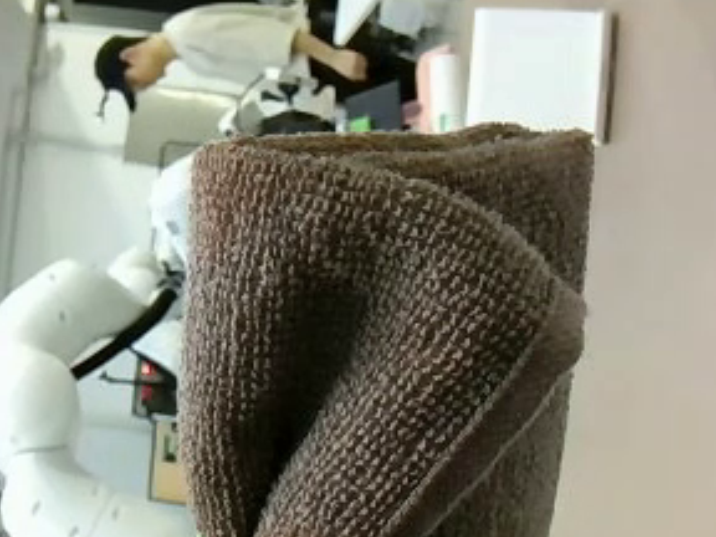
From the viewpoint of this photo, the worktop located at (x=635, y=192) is 645 mm away.
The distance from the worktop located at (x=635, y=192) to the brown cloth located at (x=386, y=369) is 567 mm.
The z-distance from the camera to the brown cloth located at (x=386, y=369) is 118 mm.
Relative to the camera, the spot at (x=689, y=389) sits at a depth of 537 mm.
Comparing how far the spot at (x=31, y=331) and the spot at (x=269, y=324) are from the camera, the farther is the spot at (x=31, y=331).
